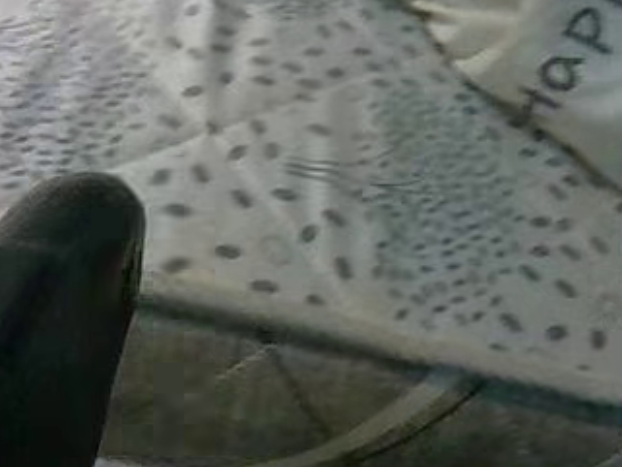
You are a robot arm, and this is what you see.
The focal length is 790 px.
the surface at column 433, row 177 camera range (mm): 310
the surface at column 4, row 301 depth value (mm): 69
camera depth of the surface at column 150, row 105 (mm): 298
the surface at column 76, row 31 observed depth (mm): 313
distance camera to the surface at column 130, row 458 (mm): 274
